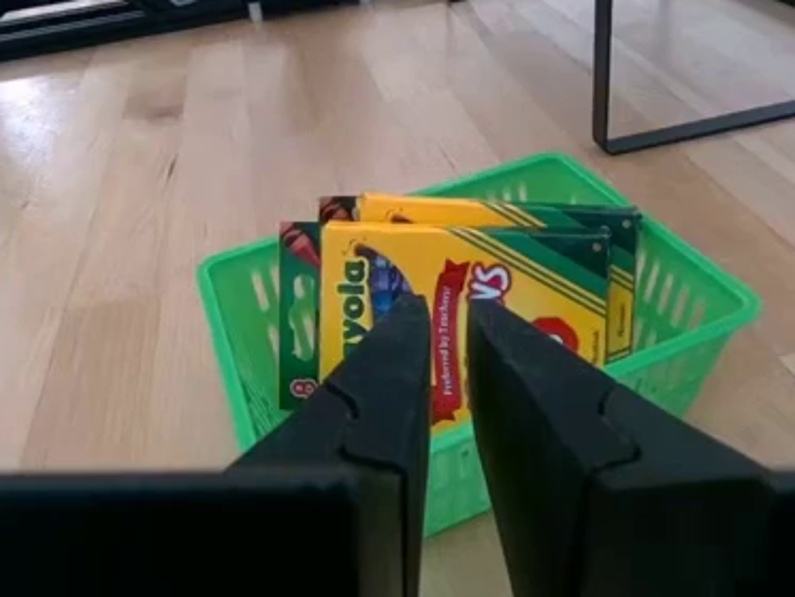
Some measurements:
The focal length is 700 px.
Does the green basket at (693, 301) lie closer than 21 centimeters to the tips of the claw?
Yes.

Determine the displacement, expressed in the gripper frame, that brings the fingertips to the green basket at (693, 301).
Right: 8.6 centimeters / down: 4.9 centimeters / forward: 10.0 centimeters.

